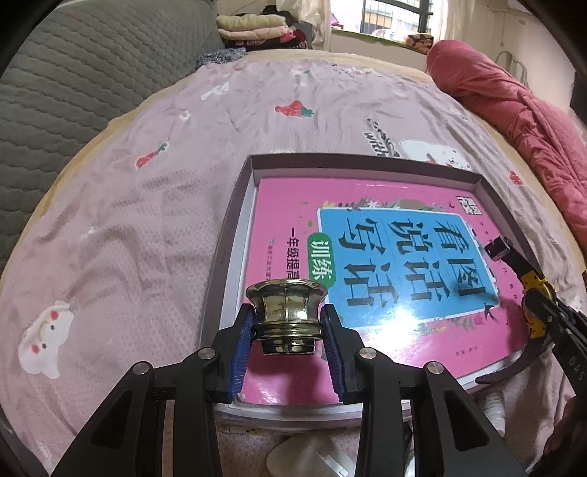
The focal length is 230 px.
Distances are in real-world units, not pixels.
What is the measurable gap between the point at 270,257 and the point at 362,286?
0.07 meters

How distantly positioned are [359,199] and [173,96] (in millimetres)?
551

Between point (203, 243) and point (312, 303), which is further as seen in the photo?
point (203, 243)

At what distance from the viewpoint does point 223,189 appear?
22.2cm

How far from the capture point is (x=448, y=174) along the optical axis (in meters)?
0.22

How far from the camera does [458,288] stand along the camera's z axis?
152 mm

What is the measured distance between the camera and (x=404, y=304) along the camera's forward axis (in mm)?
148

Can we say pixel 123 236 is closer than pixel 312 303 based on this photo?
No

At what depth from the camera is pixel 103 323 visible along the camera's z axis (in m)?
0.14

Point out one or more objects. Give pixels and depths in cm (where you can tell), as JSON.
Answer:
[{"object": "watch", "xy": [538, 285]}, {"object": "pink book", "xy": [293, 370], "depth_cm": 12.6}, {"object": "pink printed sheet", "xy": [146, 205], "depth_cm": 20.9}, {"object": "shallow dark box", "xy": [234, 220], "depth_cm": 17.8}]

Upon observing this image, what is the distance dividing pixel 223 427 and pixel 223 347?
7.5 cm

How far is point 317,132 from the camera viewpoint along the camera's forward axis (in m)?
0.31

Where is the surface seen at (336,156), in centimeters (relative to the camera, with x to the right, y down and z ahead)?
(4.8, -9.9, 21.8)

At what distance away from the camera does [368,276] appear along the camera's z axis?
0.539ft

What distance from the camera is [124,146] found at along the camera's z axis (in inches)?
11.74

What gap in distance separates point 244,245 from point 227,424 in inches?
5.25

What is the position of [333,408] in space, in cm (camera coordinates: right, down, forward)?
(2.6, 9.3, 10.9)
